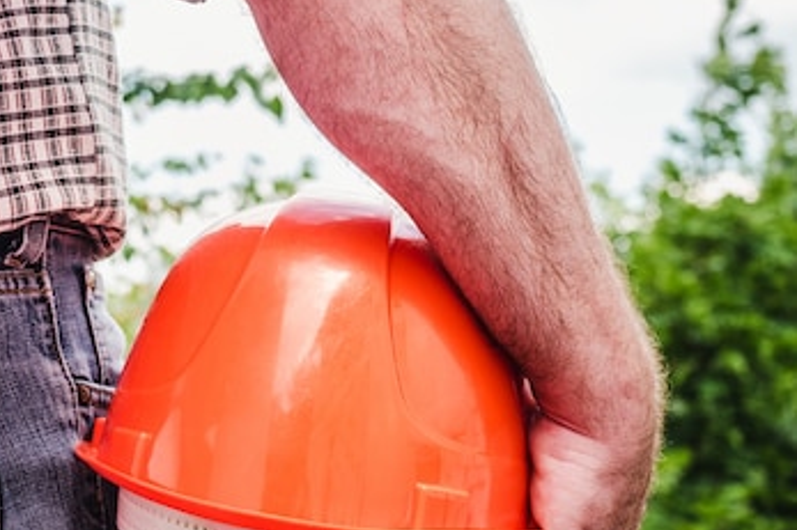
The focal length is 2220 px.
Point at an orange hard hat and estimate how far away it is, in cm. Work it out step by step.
Location: (318, 411)
Edge pixels: (143, 329), (529, 517)
Span in pixels = √((529 - 143)² + (517 - 329)²) = 429 px
Actual span ≈ 19.8 cm
Distance = focal length × actual span / span in pixels = 2220 × 19.8 / 429 = 102.5 cm
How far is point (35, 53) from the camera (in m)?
1.059
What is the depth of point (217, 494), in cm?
101.2
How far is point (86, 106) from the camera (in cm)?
106.2
